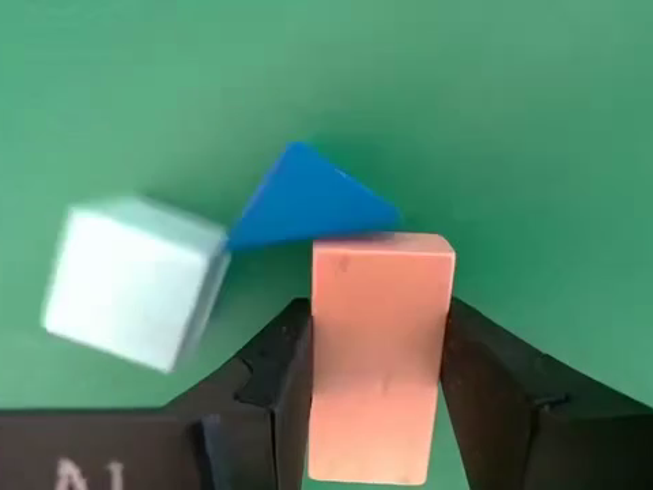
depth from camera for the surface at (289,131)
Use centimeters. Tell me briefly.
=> 12.0 centimeters, roughly.
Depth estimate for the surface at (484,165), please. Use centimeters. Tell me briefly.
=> Estimated at 12.2 centimeters.
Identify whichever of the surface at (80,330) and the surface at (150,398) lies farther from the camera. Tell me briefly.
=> The surface at (150,398) sits farther back.
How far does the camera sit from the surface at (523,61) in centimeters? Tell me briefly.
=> The surface at (523,61) sits about 11.7 centimeters away.
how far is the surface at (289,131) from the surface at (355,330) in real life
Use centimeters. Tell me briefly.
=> About 5.8 centimeters.
